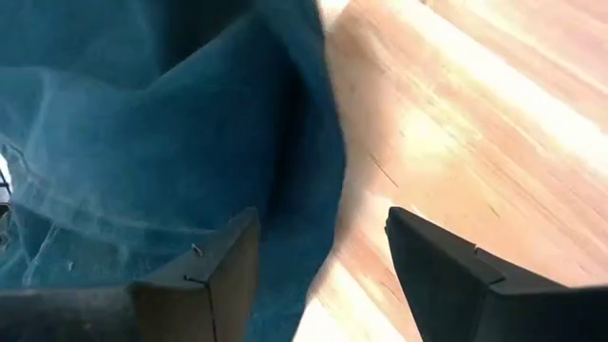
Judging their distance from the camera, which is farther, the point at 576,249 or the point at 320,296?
the point at 320,296

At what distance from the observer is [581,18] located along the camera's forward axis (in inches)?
4.72

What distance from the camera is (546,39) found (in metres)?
0.13

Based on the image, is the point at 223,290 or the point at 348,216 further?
the point at 348,216

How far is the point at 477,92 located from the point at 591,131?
0.145 ft

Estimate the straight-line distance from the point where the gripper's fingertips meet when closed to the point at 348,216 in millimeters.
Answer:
68

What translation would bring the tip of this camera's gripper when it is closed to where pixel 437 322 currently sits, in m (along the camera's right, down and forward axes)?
(0.024, 0.020, -0.032)

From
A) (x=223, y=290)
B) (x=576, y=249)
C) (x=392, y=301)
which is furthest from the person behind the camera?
(x=392, y=301)

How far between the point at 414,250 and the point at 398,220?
1.2 centimetres

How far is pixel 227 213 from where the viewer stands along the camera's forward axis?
0.526 ft

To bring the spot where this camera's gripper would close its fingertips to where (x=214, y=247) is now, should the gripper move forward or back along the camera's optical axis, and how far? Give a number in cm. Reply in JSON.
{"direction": "back", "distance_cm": 3.8}

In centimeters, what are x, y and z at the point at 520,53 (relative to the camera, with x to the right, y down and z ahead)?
(9.3, -5.1, 13.1)

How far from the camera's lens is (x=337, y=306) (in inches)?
7.16

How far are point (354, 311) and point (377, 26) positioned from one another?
0.16 meters

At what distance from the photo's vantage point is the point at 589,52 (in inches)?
4.70

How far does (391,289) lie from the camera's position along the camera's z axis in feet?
0.54

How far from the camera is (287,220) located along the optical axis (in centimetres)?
18.0

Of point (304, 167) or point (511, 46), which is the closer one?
point (511, 46)

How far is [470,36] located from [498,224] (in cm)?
8.7

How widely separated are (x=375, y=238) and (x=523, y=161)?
0.08 m

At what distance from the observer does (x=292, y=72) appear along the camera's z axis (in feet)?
0.54

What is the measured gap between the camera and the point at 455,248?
74mm

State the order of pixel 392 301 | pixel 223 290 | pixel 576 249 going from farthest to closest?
pixel 392 301 → pixel 576 249 → pixel 223 290

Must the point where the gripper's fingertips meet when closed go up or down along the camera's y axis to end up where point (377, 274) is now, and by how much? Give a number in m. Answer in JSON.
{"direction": "down", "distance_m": 0.038}

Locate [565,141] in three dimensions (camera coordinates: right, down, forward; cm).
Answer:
(10.8, -1.2, 12.4)

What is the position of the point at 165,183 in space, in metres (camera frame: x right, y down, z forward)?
(-0.067, 0.006, 0.150)

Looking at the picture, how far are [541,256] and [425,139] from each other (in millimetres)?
71
